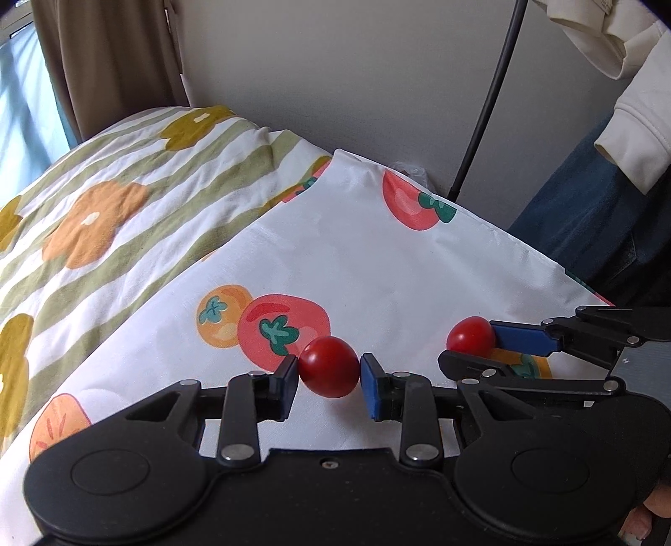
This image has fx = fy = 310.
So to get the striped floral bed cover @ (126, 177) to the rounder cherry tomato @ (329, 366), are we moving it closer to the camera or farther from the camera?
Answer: Closer.
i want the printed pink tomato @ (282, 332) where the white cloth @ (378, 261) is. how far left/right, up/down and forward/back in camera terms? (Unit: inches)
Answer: Right by 2.6 inches, up by 1.9 inches and forward by 1.4 inches.
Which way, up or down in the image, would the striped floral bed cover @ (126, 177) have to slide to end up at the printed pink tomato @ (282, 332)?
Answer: Down.
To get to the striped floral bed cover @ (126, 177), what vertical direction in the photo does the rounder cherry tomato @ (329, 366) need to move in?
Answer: Up.
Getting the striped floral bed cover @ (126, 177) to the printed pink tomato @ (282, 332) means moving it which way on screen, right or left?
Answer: Right.
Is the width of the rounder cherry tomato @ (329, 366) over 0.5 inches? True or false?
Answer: True.
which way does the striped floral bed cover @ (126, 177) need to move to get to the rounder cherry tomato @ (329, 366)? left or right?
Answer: Right.
